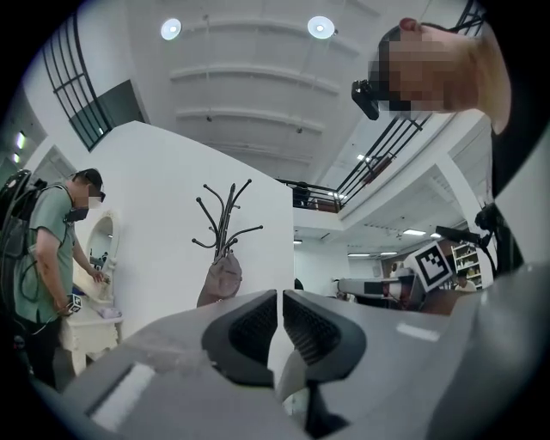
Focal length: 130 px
**Could you estimate how far the bag @ (222,277) is from the camera? (Unit: centimeters) Roughly is fine.**
43

**The bag @ (222,277) and the surface at (253,254): distance? (Unit: centimeters) Roughly is fine.**
43

**how much further back is the surface at (253,254) compared to the surface at (290,315)
(Unit: centimeters) Roughly is fine.**
77

